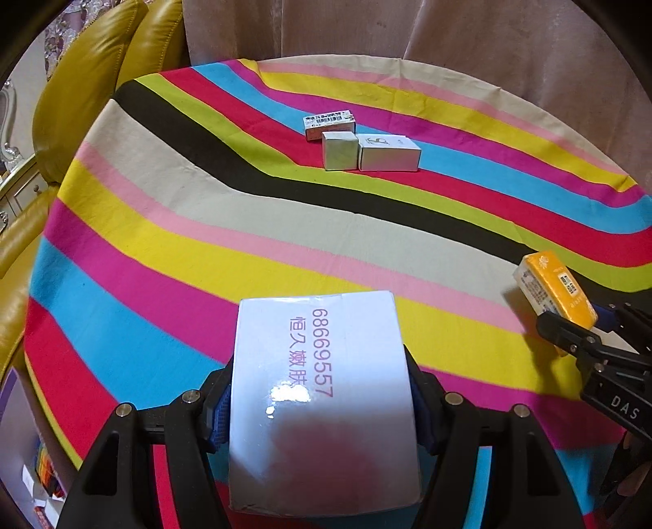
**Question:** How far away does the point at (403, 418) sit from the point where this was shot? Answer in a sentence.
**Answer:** From the look of it, the point at (403, 418) is 7.0 centimetres from the camera.

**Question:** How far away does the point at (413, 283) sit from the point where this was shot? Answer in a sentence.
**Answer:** From the look of it, the point at (413, 283) is 15.7 centimetres from the camera.

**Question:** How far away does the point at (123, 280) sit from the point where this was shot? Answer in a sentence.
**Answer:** From the look of it, the point at (123, 280) is 15.4 centimetres from the camera.

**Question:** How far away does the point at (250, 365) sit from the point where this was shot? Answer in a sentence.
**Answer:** From the look of it, the point at (250, 365) is 8.6 centimetres from the camera.

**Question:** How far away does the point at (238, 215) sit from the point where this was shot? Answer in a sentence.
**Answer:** From the look of it, the point at (238, 215) is 20.2 centimetres from the camera.

